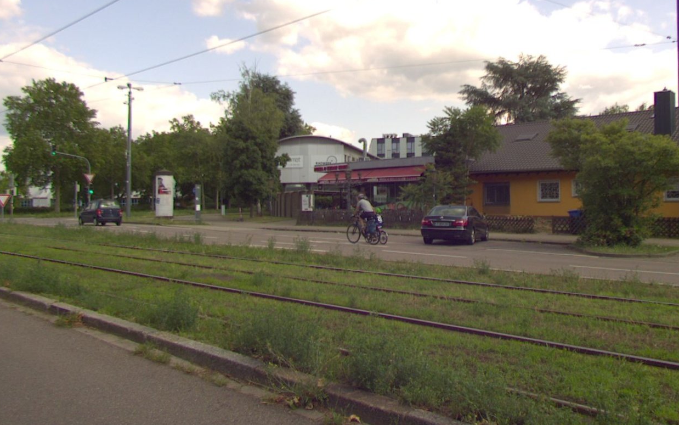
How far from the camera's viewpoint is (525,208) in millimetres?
33129

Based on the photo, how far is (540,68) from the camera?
57.0 meters

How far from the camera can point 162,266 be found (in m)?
13.0

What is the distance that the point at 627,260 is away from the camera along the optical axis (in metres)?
14.5

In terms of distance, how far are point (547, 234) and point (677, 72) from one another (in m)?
8.68

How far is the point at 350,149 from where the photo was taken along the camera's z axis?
73409mm

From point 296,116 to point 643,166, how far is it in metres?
62.0

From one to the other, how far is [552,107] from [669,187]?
4687 cm

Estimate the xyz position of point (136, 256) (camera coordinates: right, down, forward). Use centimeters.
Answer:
(-564, 117, 1604)

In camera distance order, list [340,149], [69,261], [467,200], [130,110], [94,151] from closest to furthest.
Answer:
[69,261], [467,200], [130,110], [340,149], [94,151]

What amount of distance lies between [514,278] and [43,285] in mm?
7563

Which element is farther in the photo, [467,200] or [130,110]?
[130,110]

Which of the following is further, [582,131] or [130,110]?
[130,110]

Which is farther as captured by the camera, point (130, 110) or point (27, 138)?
point (27, 138)

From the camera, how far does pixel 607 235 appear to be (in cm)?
1714

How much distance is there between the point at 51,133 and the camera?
254 ft

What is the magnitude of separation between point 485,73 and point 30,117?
61.0 m

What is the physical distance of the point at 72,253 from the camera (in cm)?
1718

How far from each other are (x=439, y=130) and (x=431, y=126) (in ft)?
2.91

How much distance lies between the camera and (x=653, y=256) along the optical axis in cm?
1476

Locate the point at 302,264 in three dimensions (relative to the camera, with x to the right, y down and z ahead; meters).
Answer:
(-0.84, 1.17, 13.03)

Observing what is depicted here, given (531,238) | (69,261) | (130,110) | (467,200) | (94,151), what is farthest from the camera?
(94,151)

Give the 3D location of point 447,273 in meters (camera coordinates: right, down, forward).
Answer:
(2.13, 1.15, 10.60)
